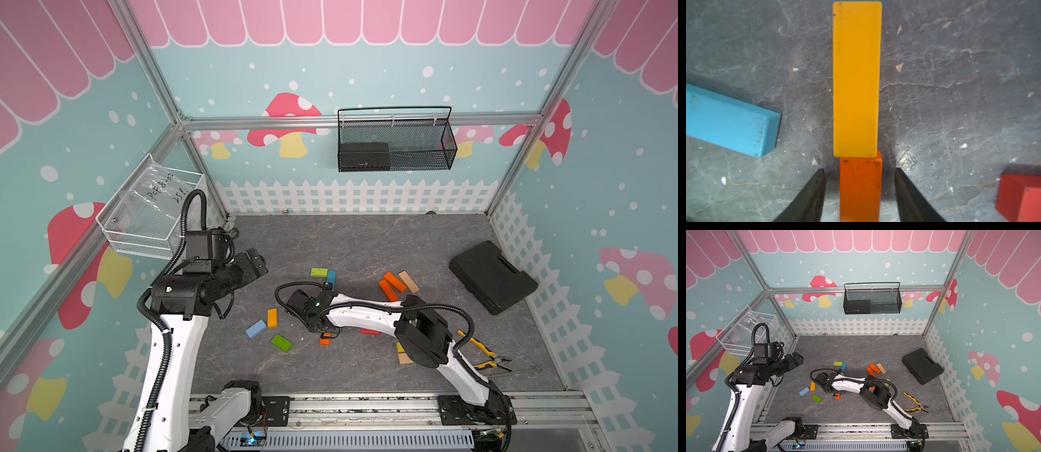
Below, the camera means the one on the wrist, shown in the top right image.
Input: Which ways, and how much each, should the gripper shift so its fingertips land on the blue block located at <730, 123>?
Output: Roughly 9.0 centimeters to the left, 4.1 centimeters up and 0.8 centimeters forward.
